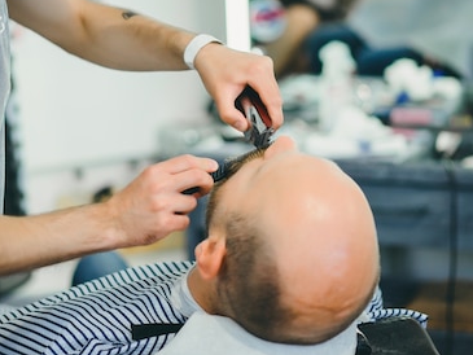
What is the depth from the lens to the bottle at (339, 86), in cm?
275.6
